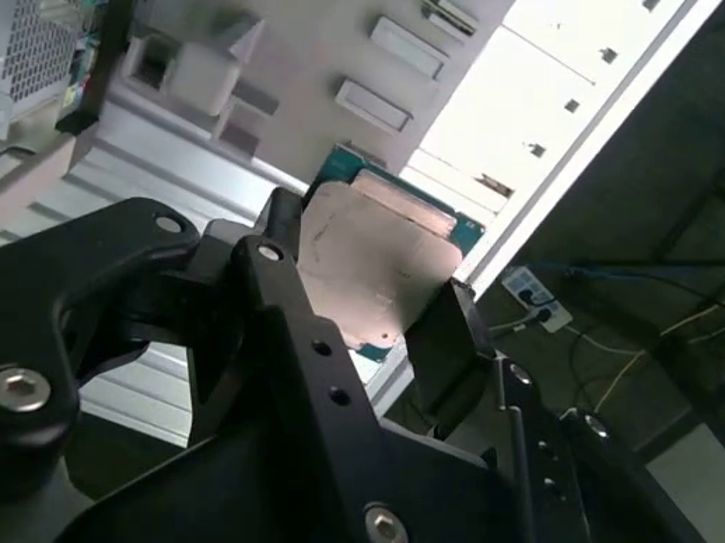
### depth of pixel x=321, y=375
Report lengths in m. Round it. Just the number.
0.08

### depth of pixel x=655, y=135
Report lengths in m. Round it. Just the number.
1.26

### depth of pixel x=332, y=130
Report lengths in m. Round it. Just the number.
0.42

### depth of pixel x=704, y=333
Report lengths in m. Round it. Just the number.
1.55

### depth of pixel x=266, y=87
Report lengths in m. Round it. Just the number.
0.40

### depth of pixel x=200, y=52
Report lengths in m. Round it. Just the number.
0.26

